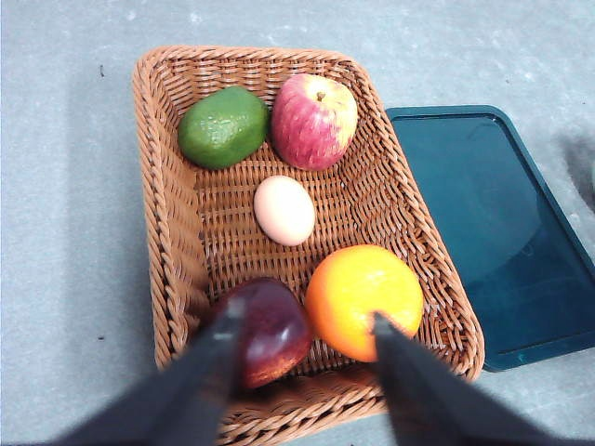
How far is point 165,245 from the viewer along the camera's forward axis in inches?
10.01

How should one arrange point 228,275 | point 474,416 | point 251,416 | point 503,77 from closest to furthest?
point 474,416 < point 251,416 < point 228,275 < point 503,77

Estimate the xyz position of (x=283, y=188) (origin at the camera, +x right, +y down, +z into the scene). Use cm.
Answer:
(-2.0, -2.6, 31.5)

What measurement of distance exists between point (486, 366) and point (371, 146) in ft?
0.65

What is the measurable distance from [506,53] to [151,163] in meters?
0.50

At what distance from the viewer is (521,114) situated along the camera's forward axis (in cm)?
50.6

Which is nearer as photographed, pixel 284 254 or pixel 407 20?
pixel 284 254

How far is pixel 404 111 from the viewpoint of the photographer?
1.484ft

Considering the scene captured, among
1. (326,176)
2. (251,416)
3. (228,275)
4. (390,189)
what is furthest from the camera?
(326,176)

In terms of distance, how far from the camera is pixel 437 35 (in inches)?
21.80

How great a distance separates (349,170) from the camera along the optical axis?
37.6cm

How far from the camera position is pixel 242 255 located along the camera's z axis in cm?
32.4

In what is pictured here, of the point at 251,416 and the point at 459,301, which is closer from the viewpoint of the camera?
the point at 251,416

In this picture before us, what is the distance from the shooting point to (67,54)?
40.0cm

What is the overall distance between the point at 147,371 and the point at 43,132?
0.22m

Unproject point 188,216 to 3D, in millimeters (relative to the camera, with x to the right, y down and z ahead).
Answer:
(-88, -5, 307)

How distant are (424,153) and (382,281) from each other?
21.0 centimetres

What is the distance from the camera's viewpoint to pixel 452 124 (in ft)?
1.53

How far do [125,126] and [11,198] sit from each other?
10.5 centimetres

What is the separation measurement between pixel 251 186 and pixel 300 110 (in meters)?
0.08

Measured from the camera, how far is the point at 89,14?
0.43 metres

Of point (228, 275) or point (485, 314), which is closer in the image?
point (228, 275)

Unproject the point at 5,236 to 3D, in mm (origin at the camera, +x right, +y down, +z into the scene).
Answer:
(-217, 10, 303)
